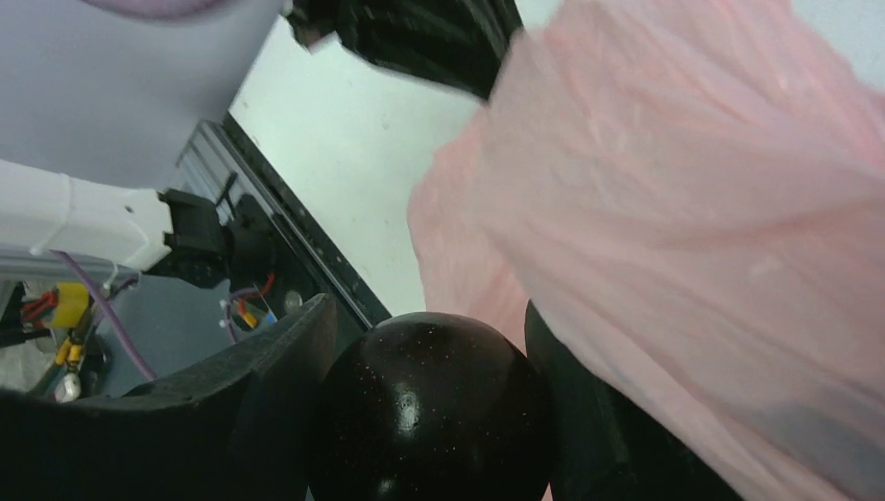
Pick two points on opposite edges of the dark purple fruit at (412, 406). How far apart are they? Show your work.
Physical span ~ 5.5 cm
Edge pixels: (318, 406), (549, 406)
Span in pixels = 549 - 318 = 231 px
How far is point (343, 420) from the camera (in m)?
0.101
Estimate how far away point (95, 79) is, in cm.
58.8
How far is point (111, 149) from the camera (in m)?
0.653
